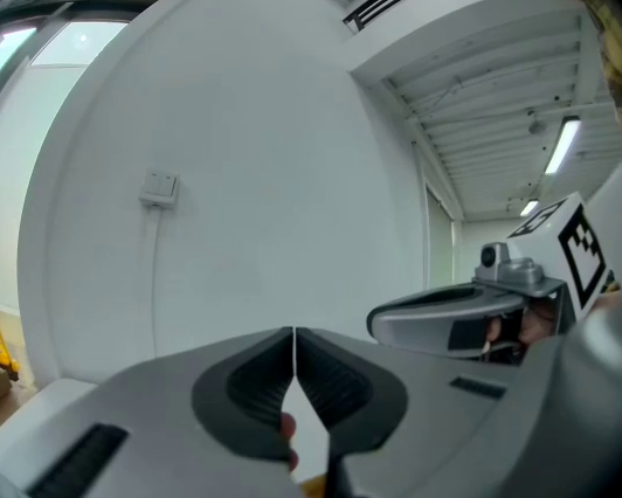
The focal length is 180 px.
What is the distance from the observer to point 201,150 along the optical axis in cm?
39.3

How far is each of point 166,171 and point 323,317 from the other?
2.250 ft

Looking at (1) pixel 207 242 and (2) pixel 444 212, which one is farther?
(2) pixel 444 212

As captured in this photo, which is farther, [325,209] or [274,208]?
[325,209]

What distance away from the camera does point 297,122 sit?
615 mm

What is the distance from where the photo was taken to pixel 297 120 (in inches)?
24.21

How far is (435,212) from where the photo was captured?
2.79 m

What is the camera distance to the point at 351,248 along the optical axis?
789 mm

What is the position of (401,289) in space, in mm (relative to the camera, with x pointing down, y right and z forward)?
(282, 632, 1157)

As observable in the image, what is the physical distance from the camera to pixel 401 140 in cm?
141.1

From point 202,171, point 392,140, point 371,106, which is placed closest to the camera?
point 202,171

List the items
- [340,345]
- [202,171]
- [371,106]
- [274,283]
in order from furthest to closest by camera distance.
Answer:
[371,106] → [274,283] → [202,171] → [340,345]

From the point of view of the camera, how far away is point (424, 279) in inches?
60.28

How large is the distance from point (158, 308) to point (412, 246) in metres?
1.55

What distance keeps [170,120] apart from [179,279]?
43.8 centimetres

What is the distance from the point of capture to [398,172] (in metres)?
1.25

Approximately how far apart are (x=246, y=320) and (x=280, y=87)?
0.89 meters

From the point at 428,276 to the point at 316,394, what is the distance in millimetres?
1842

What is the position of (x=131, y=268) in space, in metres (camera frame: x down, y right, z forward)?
(0.049, -0.408, 0.287)

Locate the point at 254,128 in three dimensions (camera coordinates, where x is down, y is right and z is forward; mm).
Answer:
(-407, -184, 495)

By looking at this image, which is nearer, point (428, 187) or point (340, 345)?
point (340, 345)

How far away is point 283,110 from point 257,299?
2.302ft

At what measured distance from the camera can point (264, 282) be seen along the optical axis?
512 mm
